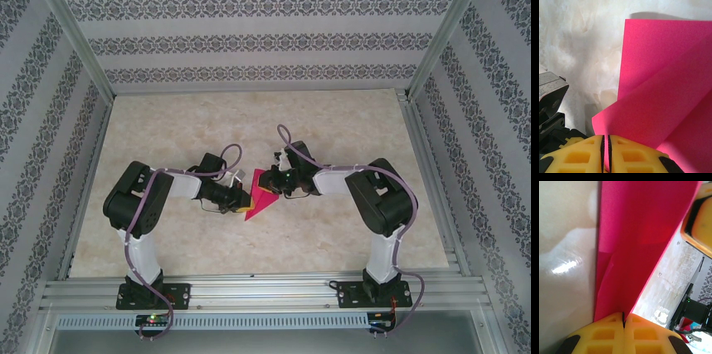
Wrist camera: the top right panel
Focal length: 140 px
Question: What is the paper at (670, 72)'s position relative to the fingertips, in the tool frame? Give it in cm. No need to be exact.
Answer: right by 3, then up by 5, then back by 0

